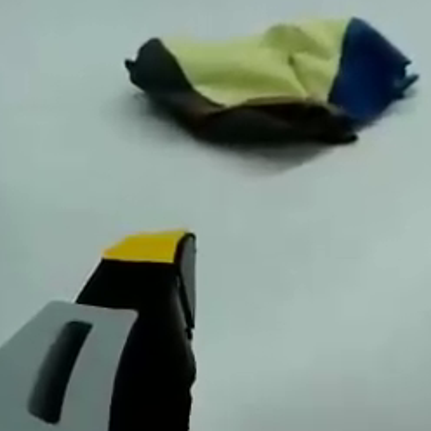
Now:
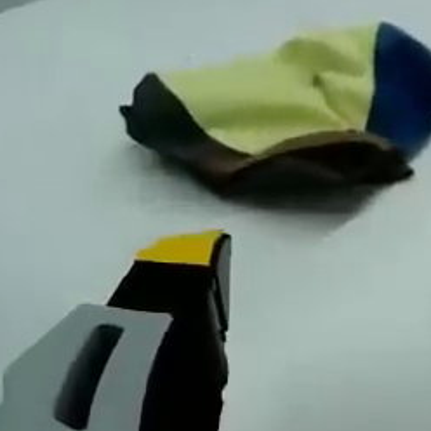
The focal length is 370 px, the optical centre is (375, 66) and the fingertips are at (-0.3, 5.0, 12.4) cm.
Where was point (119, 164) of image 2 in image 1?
[117, 107]
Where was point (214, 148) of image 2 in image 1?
[197, 98]
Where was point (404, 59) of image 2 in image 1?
[367, 49]
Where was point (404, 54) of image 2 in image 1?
[367, 45]
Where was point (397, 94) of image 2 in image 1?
[357, 76]
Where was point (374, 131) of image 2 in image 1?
[332, 102]
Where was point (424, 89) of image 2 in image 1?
[381, 74]
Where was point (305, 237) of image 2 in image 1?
[258, 173]
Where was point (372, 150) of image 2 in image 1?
[322, 112]
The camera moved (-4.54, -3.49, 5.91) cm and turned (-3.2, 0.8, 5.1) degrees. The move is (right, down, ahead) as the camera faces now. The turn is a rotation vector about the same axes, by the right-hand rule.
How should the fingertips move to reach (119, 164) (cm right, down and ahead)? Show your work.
Match in image 1: (117, 107)
Lens distortion: too large to triangulate
Estimated depth: about 25.5 cm
Right of the camera: about -22.2 cm
Down from the camera: about 8.4 cm
From the fingertips = (right, down, depth) - fingertips = (-22.2, 8.4, 25.5) - (-0.3, 5.0, 12.4) = (-21.9, 3.4, 13.1) cm
Between the fingers? no
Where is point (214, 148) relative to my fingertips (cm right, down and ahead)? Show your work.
Match in image 1: (197, 98)
Lens distortion: large, but it mostly cancels out here
With the camera's turn undone = (197, 98) rotated by (3.2, -0.8, -5.1) degrees = (194, 93)
Parallax in y = 93 - 148 = -55 px
Pixels from centre = 93 - 66 = 27 px
Depth = (focal length * move down - pixels from centre * move ahead) / parallax = (370 * (-3.49) - 27 * 5.91) / (-55) = (-1291.3 - 159.57) / (-55) = -1450.87 / (-55) = 26.4 cm
Right of the camera: about -12.6 cm
Down from the camera: about 6.4 cm
From the fingertips = (right, down, depth) - fingertips = (-12.6, 6.4, 26.4) - (-0.3, 5.0, 12.4) = (-12.3, 1.4, 14.0) cm
Between the fingers? no
